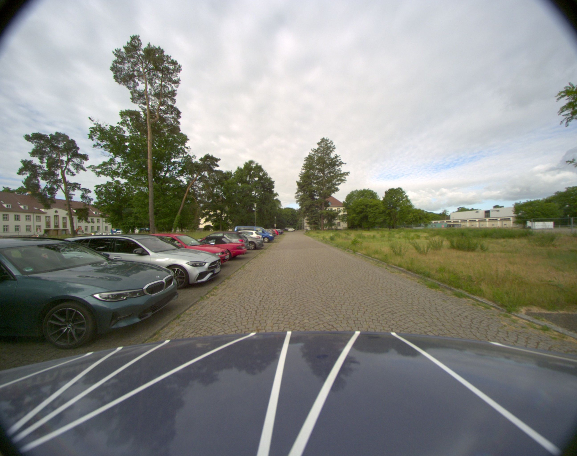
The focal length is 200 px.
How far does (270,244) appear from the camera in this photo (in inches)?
840

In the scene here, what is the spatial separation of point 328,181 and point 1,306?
63229mm

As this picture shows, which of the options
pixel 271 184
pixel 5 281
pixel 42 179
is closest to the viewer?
pixel 5 281

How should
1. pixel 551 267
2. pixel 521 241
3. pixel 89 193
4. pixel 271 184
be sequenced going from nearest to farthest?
pixel 551 267
pixel 521 241
pixel 89 193
pixel 271 184

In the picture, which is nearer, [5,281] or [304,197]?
[5,281]

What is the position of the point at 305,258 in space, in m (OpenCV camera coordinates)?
(0.83, 1.50, 10.76)

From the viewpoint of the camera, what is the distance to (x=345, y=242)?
17.1 metres

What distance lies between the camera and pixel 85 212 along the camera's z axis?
43.0 meters

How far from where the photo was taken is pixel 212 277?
18.9 feet

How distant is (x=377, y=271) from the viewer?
7603mm

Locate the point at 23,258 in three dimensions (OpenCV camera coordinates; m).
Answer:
(-4.26, 0.46, 3.25)

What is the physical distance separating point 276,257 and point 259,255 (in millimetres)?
2141

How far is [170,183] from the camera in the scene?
1942 inches

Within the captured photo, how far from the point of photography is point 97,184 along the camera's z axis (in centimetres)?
5870

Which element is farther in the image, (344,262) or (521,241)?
(521,241)

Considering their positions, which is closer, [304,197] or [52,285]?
[52,285]

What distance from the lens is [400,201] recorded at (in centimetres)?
5037

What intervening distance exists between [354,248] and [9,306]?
13712mm

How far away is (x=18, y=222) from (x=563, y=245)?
125600mm

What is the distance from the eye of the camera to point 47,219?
7940cm

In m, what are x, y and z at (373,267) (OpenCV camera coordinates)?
(3.39, 1.52, 8.22)

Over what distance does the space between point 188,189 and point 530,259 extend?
50973mm

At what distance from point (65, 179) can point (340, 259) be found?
190 ft
